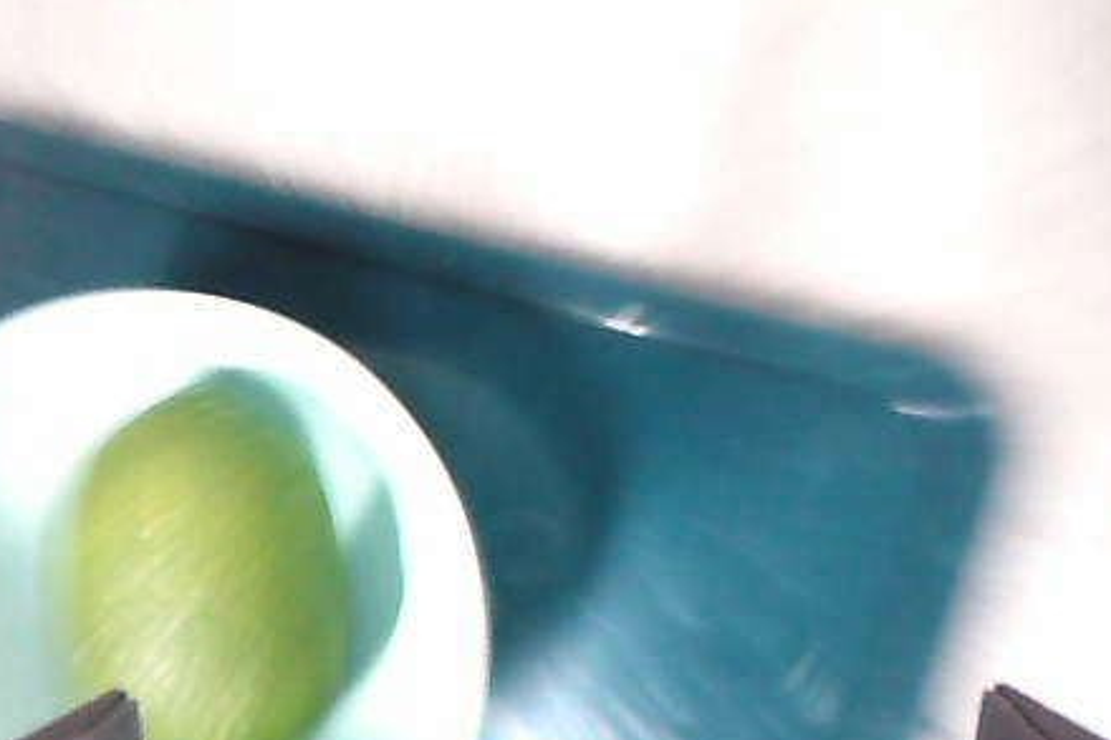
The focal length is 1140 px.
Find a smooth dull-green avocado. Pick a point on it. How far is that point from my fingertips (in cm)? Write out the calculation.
Where the fingertips would meet: at (567, 724), depth ≈ 12.3 cm
Smooth dull-green avocado: at (203, 574), depth ≈ 20.3 cm
Forward = object depth - fingertip depth = 20.3 - 12.3 = 8.0 cm
Right of the fingertips ≈ -6.4 cm
Down from the fingertips ≈ -0.8 cm
Straight-line distance = √(forward² + right² + down²) = √(8.0² + (-6.4)² + (-0.8)²) = 10.3 cm
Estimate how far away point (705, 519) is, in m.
0.240
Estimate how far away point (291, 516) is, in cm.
21.0
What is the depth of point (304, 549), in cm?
21.0
